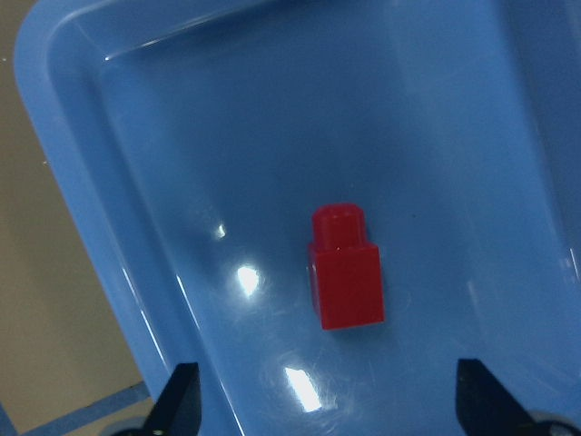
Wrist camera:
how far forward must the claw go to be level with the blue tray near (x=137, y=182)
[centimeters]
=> 6.0 cm
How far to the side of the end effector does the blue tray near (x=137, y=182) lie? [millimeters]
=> left 92 mm
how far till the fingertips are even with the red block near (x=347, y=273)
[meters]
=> 0.044 m
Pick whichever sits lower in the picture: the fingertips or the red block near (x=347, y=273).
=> the fingertips
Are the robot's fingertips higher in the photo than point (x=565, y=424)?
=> yes
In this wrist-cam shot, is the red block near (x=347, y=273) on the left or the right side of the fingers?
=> right
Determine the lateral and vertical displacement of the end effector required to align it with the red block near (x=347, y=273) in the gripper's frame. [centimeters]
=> right 1.3 cm / up 2.7 cm
